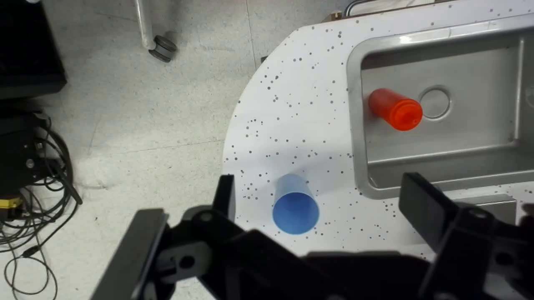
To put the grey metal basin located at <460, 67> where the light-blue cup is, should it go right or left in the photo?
left

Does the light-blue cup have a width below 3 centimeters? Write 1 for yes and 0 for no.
0

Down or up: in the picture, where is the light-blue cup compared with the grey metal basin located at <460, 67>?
down

